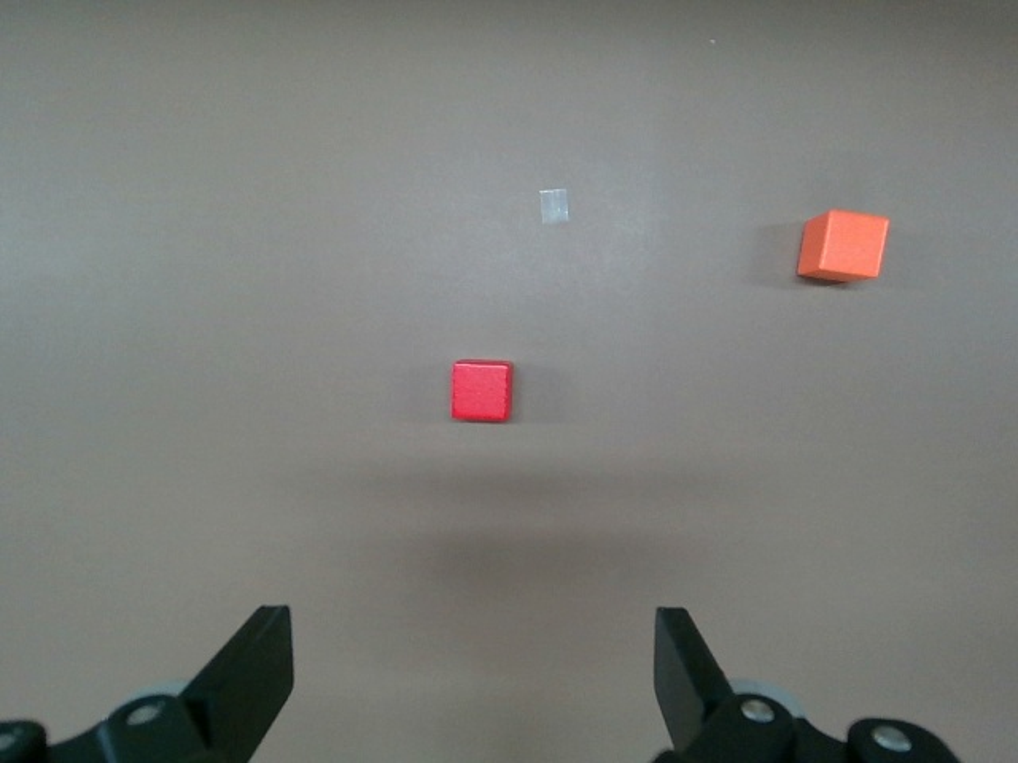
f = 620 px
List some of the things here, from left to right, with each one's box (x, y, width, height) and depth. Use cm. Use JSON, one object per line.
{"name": "red cube", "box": [452, 359, 62, 64], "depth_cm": 52.7}
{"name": "clear tape piece", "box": [539, 189, 30, 35], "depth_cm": 55.3}
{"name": "orange cube", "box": [798, 210, 91, 71], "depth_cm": 50.0}

